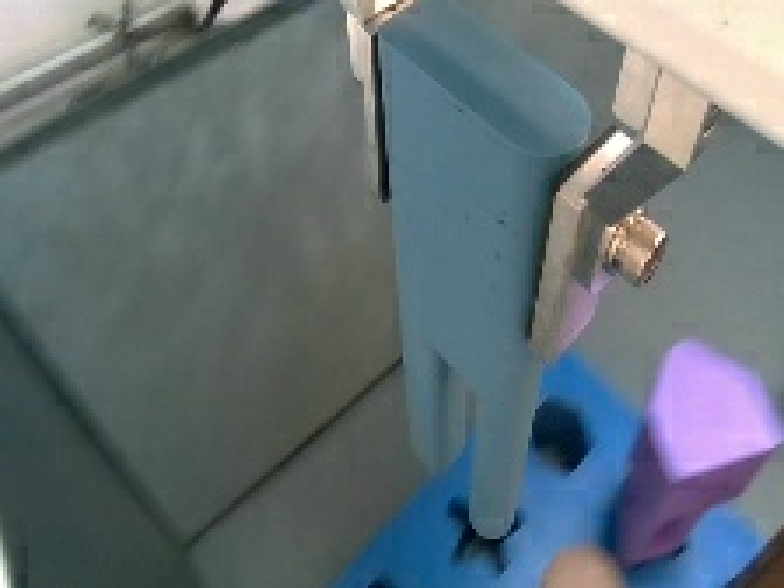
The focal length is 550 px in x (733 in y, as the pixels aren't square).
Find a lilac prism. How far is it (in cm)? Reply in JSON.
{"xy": [712, 425], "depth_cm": 24.3}
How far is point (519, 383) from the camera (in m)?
0.170
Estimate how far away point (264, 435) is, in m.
0.397
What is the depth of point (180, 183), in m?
0.362
